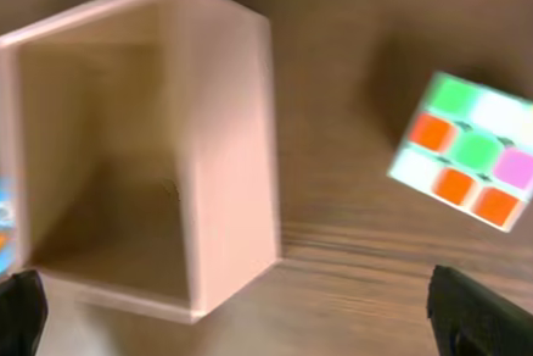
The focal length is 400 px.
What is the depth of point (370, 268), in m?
0.269
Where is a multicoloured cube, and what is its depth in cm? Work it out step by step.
Position in the image: (486, 143)
Edges: (455, 208), (509, 96)
Apparent span = sqrt((509 - 455)**2 + (208 - 96)**2) = 124 px
Physical span ~ 5.7 cm
Distance from the camera = focal length * physical span / apparent span = 400 * 5.7 / 124 = 18.4 cm
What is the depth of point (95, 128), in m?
0.388
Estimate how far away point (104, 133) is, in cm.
39.7
